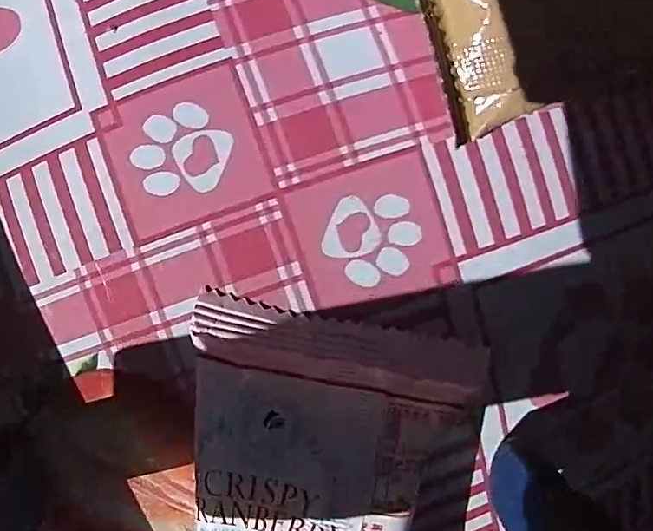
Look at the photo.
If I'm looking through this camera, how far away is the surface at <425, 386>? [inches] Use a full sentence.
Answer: The picture puts the surface at <425, 386> at a depth of 3.9 in.
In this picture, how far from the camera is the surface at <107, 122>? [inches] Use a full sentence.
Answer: The z-distance from the camera to the surface at <107, 122> is 3.8 in.
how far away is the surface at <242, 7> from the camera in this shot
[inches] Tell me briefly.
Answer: The surface at <242, 7> sits 3.9 in from the camera.
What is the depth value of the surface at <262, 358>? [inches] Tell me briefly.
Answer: The surface at <262, 358> sits 3.8 in from the camera.
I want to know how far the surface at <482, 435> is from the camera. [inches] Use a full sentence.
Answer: Relative to the camera, the surface at <482, 435> sits at a depth of 4.4 in.
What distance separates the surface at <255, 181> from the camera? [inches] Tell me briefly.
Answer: The surface at <255, 181> is at a depth of 4.0 in.
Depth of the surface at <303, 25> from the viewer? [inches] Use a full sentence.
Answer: The camera is separated from the surface at <303, 25> by 3.9 in.
